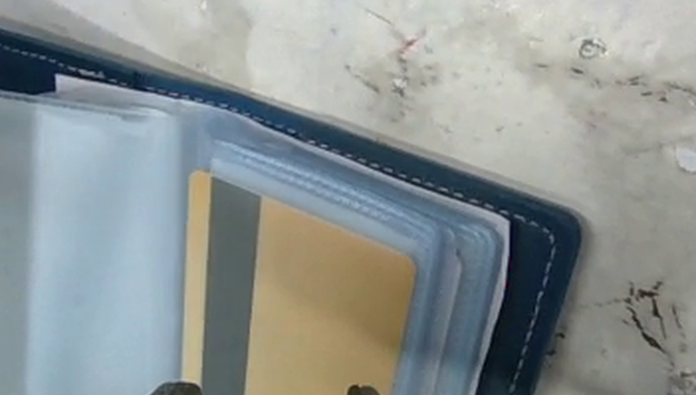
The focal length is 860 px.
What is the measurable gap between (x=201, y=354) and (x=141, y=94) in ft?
0.198

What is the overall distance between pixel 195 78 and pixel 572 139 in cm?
8.5

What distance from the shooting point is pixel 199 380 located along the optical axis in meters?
0.199

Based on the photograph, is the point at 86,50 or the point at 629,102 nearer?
the point at 629,102

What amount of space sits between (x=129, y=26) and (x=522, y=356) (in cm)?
11.2

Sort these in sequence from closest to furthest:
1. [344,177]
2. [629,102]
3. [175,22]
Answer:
[629,102] → [344,177] → [175,22]

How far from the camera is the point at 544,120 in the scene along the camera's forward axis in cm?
14.9

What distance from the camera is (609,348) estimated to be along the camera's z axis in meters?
0.155

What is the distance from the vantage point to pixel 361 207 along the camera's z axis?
0.162 meters

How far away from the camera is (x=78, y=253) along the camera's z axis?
0.199 m

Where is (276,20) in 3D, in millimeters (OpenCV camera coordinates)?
(-14, -34, 173)

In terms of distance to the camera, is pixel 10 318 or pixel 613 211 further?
pixel 10 318

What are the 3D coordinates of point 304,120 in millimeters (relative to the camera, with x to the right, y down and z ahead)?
(-9, -15, 177)

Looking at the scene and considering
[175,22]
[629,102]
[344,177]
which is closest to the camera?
[629,102]

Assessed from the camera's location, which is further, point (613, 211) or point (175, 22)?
point (175, 22)

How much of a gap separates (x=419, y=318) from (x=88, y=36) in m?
0.106

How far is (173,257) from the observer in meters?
0.195

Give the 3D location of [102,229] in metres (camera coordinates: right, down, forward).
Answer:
(-0.057, 0.007, 0.195)

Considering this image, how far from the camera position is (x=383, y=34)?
161 mm

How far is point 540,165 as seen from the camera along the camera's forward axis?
15.2 cm

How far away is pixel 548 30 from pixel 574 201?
0.029m

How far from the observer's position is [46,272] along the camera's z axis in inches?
7.92

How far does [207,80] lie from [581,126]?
8.2 cm
